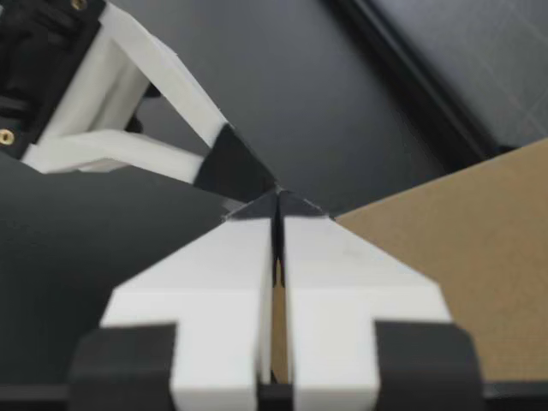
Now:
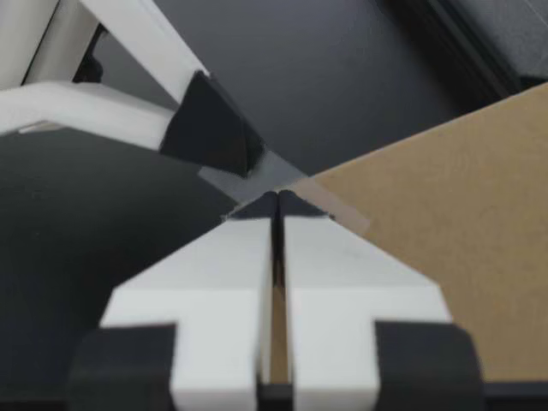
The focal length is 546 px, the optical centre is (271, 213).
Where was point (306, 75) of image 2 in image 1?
[320, 144]
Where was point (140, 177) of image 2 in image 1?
[181, 227]
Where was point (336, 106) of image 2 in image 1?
[346, 170]
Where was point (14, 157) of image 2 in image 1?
[75, 208]
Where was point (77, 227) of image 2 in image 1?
[127, 268]
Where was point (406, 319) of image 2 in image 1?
on the gripper
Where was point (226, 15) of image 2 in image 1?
[253, 94]
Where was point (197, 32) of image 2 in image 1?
[228, 107]
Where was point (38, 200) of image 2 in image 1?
[94, 245]
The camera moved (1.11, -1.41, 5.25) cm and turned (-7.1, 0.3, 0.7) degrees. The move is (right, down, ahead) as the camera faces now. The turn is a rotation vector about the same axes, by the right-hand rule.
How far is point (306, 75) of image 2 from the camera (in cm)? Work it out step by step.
In image 1: (320, 144)
Lens distortion: small
Corrected for the turn = (320, 144) rotated by (7.1, -0.3, -0.7) degrees = (317, 73)
Shift in x = 317 - 306 = 11 px
Pixels from centre = 317 - 271 = 46 px
Depth = (focal length · move right - pixels from centre · move ahead) / shift = (546 · 1.11 - 46 · 5.25) / 11 = (606.06 - 241.5) / 11 = 364.56 / 11 = 33.1 cm
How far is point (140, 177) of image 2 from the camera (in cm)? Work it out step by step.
In image 1: (181, 227)
Lens distortion: small
Corrected for the turn = (181, 227) rotated by (7.1, -0.3, -0.7) degrees = (177, 160)
Shift in x = 177 - 140 = 37 px
Pixels from centre = 177 - 271 = -94 px
Depth = (focal length · move right - pixels from centre · move ahead) / shift = (546 · 1.11 - (-94) · 5.25) / 37 = (606.06 - (-493.5)) / 37 = 1099.56 / 37 = 29.7 cm
